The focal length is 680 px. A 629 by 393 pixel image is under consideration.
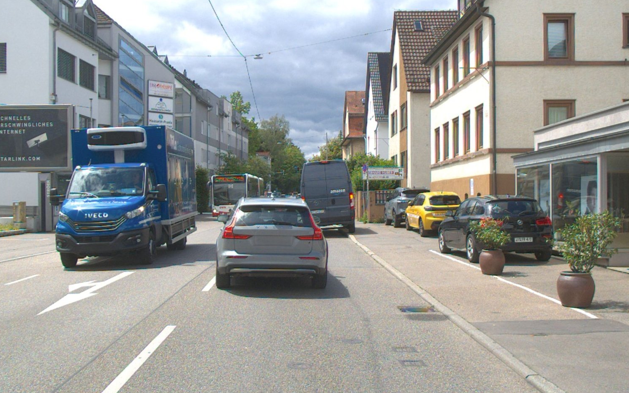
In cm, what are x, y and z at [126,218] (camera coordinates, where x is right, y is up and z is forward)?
(-413, -45, 1479)

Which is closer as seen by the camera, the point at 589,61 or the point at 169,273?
the point at 169,273

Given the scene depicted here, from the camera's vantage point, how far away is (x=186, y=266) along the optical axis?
14823 millimetres

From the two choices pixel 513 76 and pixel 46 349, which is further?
pixel 513 76

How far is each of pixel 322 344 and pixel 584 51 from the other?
20.0m

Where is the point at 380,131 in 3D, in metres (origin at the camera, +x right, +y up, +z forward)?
(5.34, 5.10, 55.61)

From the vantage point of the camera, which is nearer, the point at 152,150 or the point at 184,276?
the point at 184,276

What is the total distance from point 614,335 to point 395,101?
128ft

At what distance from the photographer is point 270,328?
7.89 metres

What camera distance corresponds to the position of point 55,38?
36.9 meters

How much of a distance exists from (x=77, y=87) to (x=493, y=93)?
26212mm

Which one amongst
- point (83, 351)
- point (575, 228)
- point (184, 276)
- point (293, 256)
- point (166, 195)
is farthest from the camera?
point (166, 195)

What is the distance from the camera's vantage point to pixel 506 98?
931 inches

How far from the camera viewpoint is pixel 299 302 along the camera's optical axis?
9.99 metres

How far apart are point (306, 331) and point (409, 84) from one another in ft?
109

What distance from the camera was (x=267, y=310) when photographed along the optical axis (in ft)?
30.6

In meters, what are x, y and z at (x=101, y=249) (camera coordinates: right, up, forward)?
(-4.60, -1.09, 14.55)

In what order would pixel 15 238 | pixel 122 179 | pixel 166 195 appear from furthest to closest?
1. pixel 15 238
2. pixel 122 179
3. pixel 166 195

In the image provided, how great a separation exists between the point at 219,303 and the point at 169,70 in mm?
41281

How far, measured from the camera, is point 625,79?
23765 mm

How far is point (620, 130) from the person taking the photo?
14.3m

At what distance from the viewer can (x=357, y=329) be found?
7.99m

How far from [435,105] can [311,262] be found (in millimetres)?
23877
